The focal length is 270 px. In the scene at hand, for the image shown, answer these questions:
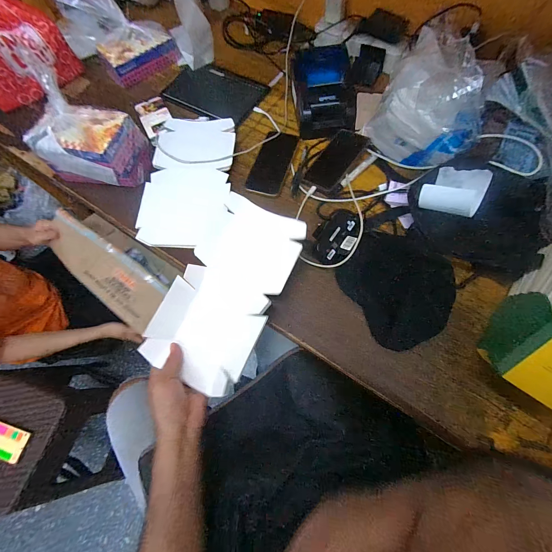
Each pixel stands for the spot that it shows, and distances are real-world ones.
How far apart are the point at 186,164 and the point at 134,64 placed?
1.216 ft

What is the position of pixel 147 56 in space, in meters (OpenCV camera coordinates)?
(-0.341, -0.583, 0.722)

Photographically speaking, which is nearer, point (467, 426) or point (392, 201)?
point (467, 426)

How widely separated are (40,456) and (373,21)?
135.3 centimetres

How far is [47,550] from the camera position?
1022mm

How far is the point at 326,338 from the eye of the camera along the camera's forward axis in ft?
1.540

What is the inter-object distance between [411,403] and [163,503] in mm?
375

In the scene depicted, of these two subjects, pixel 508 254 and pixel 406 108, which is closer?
pixel 406 108

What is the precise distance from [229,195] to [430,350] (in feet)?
1.516

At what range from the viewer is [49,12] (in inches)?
32.80

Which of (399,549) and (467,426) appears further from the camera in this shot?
(467,426)

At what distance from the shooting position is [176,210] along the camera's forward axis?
54.5cm

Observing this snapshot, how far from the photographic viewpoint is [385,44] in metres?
0.647

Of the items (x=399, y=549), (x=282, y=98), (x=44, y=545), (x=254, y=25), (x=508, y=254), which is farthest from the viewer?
(x=44, y=545)

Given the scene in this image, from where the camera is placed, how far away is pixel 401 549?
0.096 meters

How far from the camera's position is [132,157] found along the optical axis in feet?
1.897

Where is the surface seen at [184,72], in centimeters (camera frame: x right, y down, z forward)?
(-24.5, -54.7, 73.1)

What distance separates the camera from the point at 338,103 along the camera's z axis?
1.931ft

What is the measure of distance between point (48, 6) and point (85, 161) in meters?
0.734

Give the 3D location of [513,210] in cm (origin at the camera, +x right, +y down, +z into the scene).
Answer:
(41.2, -11.3, 47.2)

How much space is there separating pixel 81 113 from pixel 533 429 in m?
0.952

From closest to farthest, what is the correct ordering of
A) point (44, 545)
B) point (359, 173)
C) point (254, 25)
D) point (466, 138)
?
point (466, 138), point (359, 173), point (254, 25), point (44, 545)

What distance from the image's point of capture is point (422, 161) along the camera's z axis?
0.525 metres
